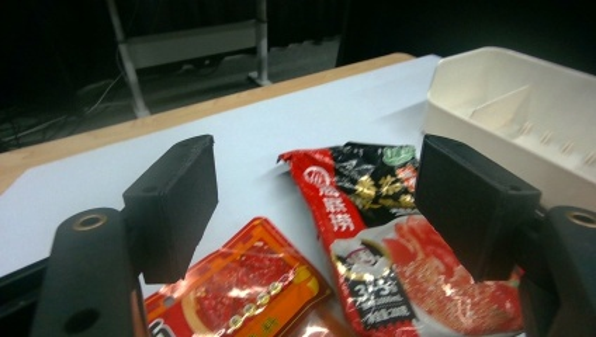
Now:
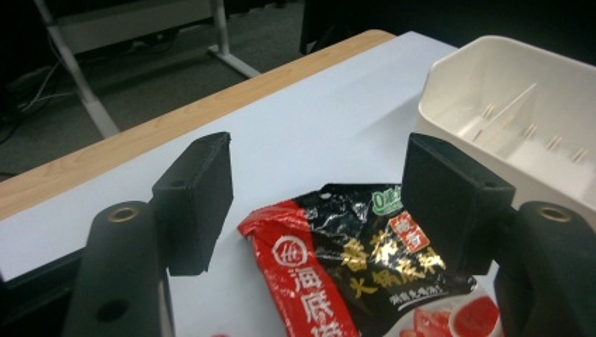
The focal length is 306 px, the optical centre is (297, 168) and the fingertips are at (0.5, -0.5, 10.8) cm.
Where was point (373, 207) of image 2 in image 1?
[383, 157]
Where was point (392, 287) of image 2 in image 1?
[393, 206]
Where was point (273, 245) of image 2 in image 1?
[305, 169]
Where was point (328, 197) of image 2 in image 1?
[348, 148]
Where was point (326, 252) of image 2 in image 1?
[345, 182]
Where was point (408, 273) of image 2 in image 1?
[407, 202]
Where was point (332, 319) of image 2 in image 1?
[345, 212]
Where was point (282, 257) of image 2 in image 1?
[311, 179]
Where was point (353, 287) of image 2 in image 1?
[363, 203]
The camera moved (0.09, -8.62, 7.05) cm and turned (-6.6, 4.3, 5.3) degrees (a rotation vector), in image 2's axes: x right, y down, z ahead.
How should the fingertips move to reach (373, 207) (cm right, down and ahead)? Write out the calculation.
Match in image 1: (383, 157)
Lens distortion: small
Without the rotation = (383, 157) rotated by (6.6, -4.3, -5.3) degrees = (357, 115)
Parallax in y = 115 - 207 = -92 px
Pixels from centre = 115 - 168 = -53 px
Depth = (focal length × move down - pixels from centre × move ahead) / parallax = (306 × (-8.62) - (-53) × 7.05) / (-92) = (-2637.72 - (-373.65)) / (-92) = -2264.07 / (-92) = 24.6 cm
Right of the camera = (x - centre x) × depth / focal length = (373 - 297) × 24.6 / 306 = 6.1 cm
Down from the camera = (y - centre y) × depth / focal length = (207 - 168) × 24.6 / 306 = 3.1 cm
Offset = (right, down, depth) - fingertips = (6.1, 3.1, 24.6) - (0.5, -0.5, 10.8) = (5.6, 3.6, 13.8) cm
If I closed now, would that point be between the fingertips? no
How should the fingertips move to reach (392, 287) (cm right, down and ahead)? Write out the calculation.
Match in image 1: (393, 206)
Lens distortion: small
Without the rotation = (393, 206) rotated by (6.6, -4.3, -5.3) degrees = (369, 162)
Parallax in y = 162 - 287 = -125 px
Pixels from centre = 162 - 168 = -6 px
Depth = (focal length × move down - pixels from centre × move ahead) / parallax = (306 × (-8.62) - (-6) × 7.05) / (-125) = (-2637.72 - (-42.3)) / (-125) = -2595.42 / (-125) = 20.8 cm
Right of the camera = (x - centre x) × depth / focal length = (392 - 297) × 20.8 / 306 = 6.5 cm
Down from the camera = (y - centre y) × depth / focal length = (287 - 168) × 20.8 / 306 = 8.1 cm
Offset = (right, down, depth) - fingertips = (6.5, 8.1, 20.8) - (0.5, -0.5, 10.8) = (6.0, 8.6, 10.0) cm
If I closed now, would that point be between the fingertips? no
